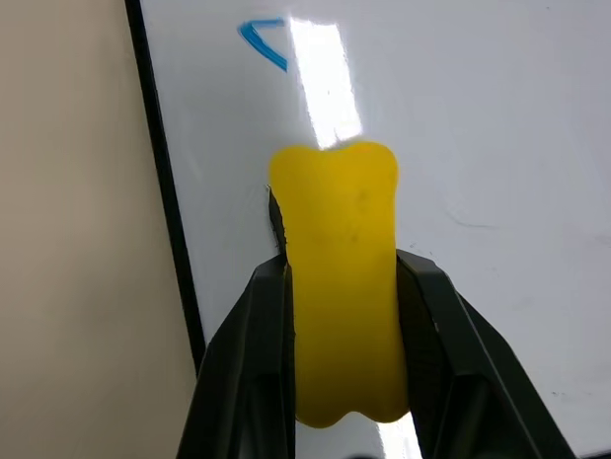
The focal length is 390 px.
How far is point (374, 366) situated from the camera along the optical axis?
82mm

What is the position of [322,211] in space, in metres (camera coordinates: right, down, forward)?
(0.004, -0.004, 0.089)

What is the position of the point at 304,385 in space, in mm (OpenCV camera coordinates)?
(0, 33, 82)

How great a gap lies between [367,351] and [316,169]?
0.138 ft

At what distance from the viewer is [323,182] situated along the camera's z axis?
0.090 metres

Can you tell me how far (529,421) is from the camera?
57 mm

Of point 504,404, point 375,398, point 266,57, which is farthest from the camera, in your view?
point 266,57

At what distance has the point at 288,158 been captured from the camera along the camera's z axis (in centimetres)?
9.1

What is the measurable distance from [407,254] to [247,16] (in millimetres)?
99

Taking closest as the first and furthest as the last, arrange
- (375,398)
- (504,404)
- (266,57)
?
(504,404)
(375,398)
(266,57)

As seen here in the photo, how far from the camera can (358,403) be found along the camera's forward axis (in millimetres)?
81

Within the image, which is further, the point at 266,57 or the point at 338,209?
the point at 266,57

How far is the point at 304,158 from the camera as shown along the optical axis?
91mm

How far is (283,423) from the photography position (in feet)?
0.212

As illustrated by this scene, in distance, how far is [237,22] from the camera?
5.22 inches

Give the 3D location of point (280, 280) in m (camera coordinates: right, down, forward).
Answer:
(-0.005, 0.011, 0.080)

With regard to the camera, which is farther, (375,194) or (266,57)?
(266,57)

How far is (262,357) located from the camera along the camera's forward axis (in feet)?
0.205

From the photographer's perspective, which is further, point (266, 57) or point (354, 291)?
point (266, 57)

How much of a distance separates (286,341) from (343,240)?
0.028 meters

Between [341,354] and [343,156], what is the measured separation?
0.045 meters

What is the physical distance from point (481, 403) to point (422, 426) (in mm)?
16
